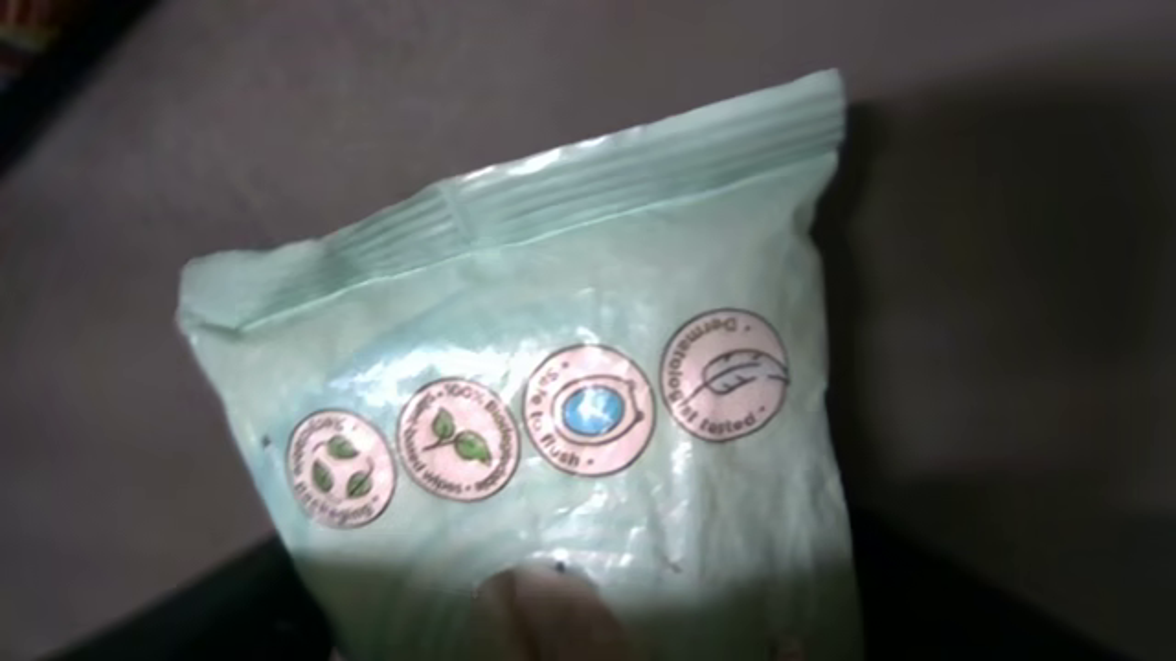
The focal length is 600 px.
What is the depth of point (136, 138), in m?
0.076
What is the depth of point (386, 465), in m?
0.066
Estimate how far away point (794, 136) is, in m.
0.068
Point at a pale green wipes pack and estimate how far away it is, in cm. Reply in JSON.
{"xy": [511, 366], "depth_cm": 6.5}
